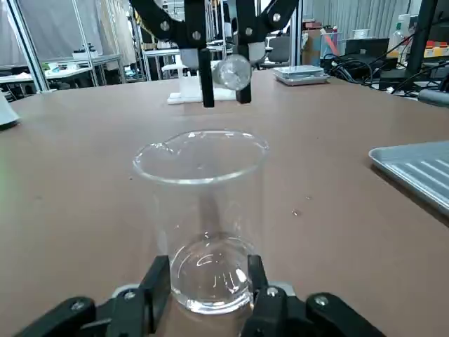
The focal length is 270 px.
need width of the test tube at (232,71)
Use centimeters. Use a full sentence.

A gripper closing on the test tube at (232,71) needs an opening of about 3.4 cm.

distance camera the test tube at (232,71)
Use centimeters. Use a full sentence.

The test tube at (232,71) has a depth from the camera of 24.0 cm.

